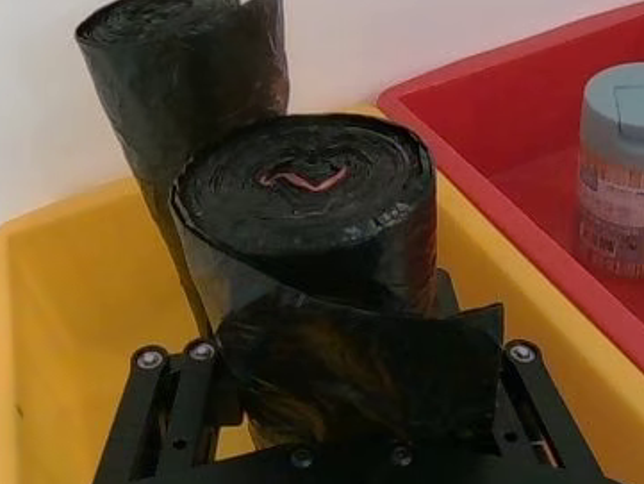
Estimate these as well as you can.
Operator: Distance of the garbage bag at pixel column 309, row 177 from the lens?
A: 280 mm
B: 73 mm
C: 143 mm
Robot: C
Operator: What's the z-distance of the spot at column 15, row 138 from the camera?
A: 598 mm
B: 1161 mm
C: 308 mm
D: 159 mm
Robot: C
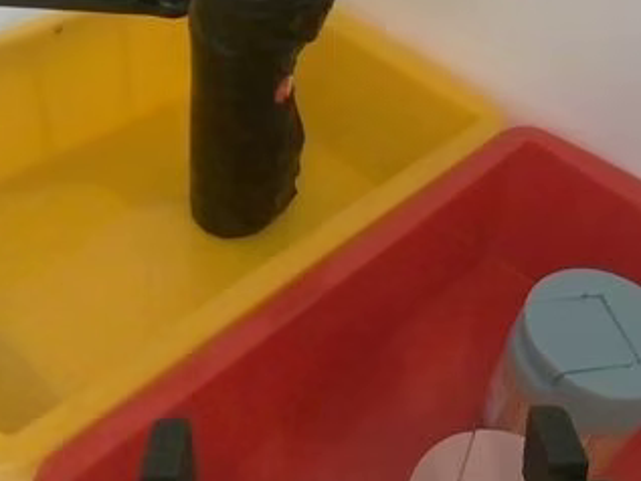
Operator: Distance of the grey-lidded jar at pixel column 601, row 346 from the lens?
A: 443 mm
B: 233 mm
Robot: B
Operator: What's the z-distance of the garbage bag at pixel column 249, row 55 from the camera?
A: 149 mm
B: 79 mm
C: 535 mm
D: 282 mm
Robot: D
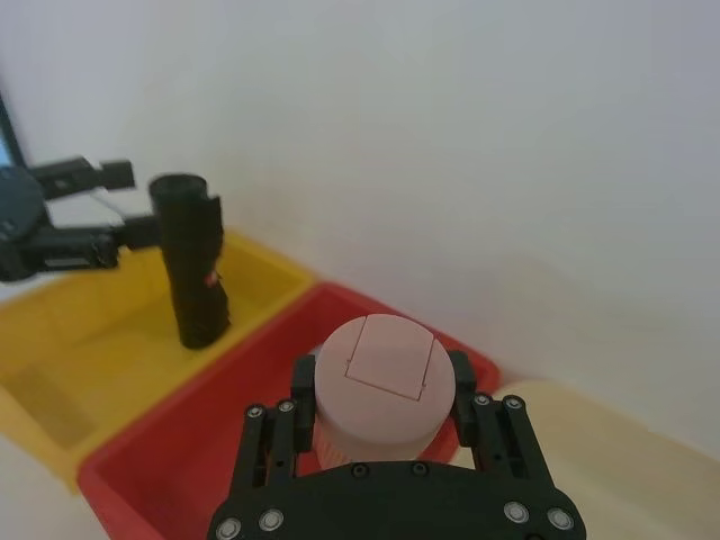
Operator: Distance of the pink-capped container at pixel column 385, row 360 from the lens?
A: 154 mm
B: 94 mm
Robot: A
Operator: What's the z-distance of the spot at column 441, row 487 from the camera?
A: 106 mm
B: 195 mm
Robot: A
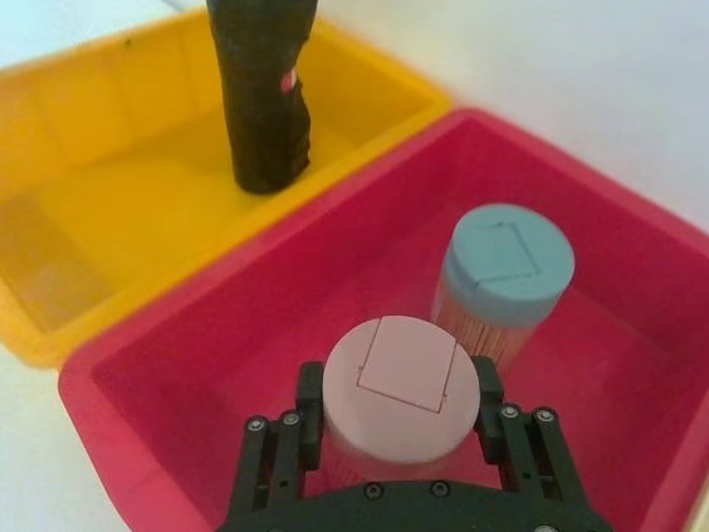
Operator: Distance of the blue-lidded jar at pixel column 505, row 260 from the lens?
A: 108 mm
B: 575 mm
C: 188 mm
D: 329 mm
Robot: C
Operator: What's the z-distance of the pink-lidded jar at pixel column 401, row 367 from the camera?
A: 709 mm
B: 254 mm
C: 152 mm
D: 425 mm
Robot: C
